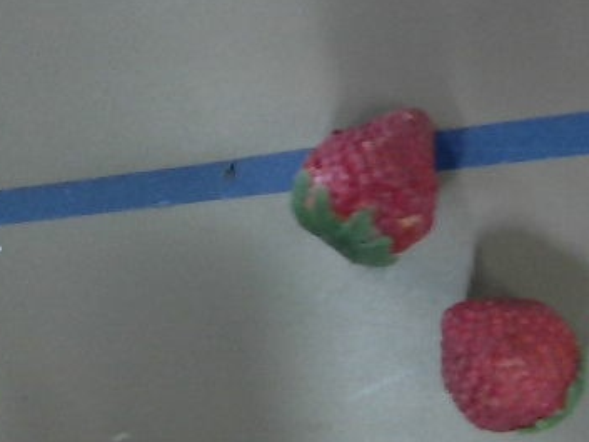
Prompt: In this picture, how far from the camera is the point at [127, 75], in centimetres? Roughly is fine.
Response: Looks like 20 centimetres.

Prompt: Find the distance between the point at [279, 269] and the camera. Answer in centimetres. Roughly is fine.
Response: Roughly 20 centimetres from the viewpoint.

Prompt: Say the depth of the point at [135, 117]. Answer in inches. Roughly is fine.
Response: Estimated at 8 inches.

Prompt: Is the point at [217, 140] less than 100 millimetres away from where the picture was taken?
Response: No

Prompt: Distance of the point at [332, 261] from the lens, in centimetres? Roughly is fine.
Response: That's 20 centimetres.

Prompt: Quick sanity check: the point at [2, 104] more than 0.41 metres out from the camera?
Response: No

